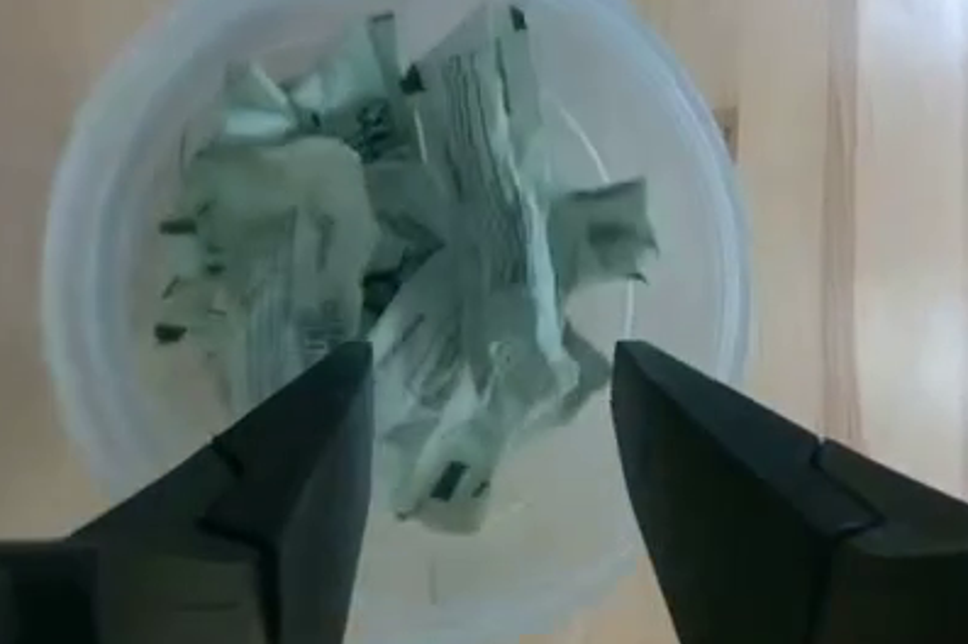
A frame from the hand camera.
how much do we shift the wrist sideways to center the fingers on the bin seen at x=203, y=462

3.1 cm to the left.

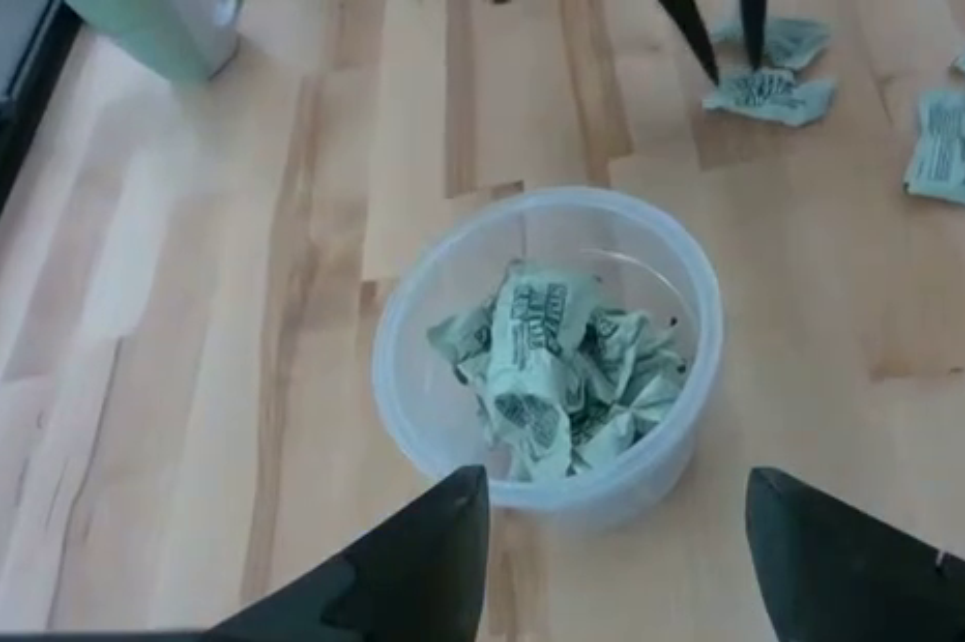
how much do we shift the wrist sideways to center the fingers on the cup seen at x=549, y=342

1.3 cm to the left.

